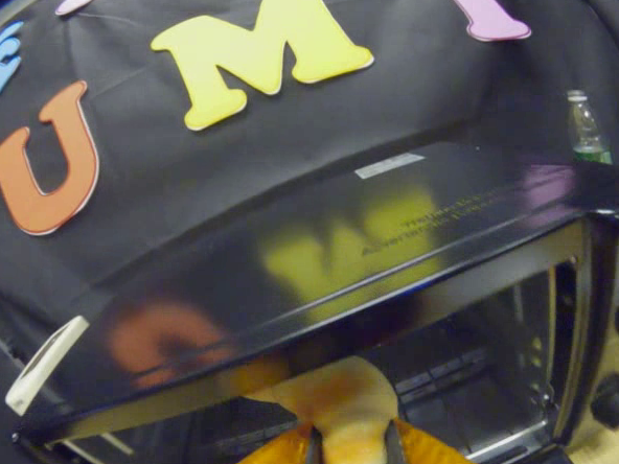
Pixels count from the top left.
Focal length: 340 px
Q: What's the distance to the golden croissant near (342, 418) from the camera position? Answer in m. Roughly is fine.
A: ~0.12 m
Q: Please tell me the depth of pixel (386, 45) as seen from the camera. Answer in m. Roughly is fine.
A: ~0.52 m
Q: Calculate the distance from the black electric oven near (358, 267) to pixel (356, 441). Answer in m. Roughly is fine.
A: ~0.08 m
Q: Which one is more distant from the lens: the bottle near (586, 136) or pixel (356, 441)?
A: the bottle near (586, 136)
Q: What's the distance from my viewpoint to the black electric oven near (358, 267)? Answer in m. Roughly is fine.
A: ~0.11 m
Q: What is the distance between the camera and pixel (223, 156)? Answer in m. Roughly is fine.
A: ~0.56 m
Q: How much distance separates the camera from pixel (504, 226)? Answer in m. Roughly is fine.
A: ~0.09 m
